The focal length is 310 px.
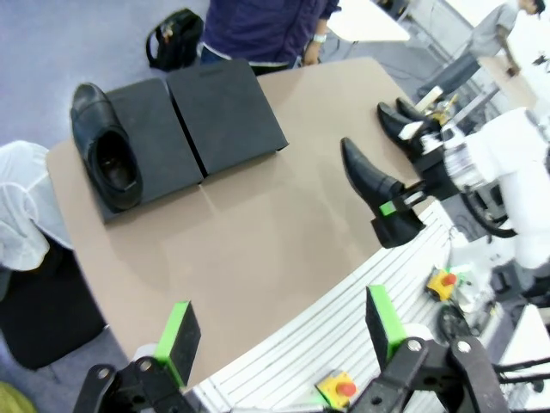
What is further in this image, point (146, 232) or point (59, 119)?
point (59, 119)

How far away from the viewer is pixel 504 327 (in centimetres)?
197.3

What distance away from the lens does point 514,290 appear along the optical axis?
1.72 metres

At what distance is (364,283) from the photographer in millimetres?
870

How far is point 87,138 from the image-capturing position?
1.499 feet

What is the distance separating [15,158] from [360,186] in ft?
3.04

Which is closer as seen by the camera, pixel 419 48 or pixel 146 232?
pixel 146 232

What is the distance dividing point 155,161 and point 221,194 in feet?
0.55

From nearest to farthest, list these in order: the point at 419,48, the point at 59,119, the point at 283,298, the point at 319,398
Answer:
the point at 283,298 < the point at 319,398 < the point at 59,119 < the point at 419,48

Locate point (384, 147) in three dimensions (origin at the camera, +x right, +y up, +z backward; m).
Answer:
(0.332, 0.202, -0.923)

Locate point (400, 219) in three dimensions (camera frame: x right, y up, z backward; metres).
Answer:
(0.248, -0.015, -0.599)

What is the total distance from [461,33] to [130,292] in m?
4.36

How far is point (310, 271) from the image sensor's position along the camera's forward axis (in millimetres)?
677

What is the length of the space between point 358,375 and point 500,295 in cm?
182.8

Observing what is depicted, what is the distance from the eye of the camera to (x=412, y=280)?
0.93 m

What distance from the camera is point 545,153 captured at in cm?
34.2

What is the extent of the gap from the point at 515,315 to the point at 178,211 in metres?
2.81

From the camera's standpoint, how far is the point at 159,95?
0.59 metres

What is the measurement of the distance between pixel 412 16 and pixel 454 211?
2973 mm

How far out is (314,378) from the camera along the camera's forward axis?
71.3 cm

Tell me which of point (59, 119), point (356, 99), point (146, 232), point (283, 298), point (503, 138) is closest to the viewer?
point (503, 138)

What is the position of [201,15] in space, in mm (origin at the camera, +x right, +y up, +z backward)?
(-676, 1739, -2315)

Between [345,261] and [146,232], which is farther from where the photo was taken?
[345,261]
